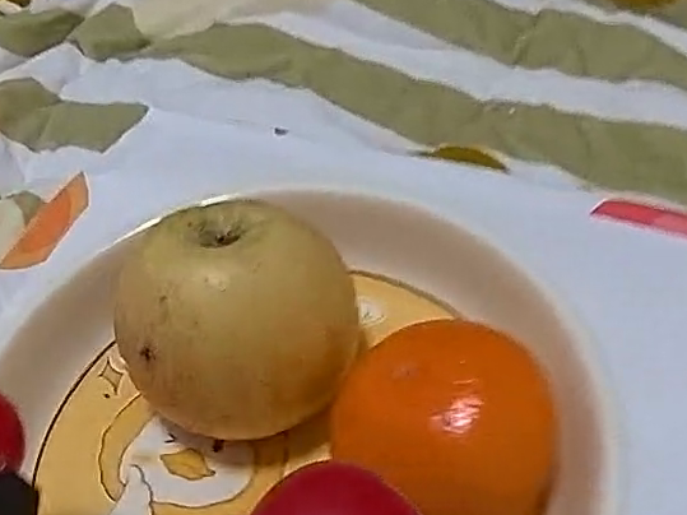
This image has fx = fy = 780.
> In the wrist camera image, does the mandarin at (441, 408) need to be moved right or left to be at the yellow apple?
(A) right (B) left
(B)
> In the image, should the yellow apple move up or down to reach the mandarin?
(A) up (B) down
(B)
> Is the yellow apple over 0.09 meters wide?
(A) Yes (B) No
(B)
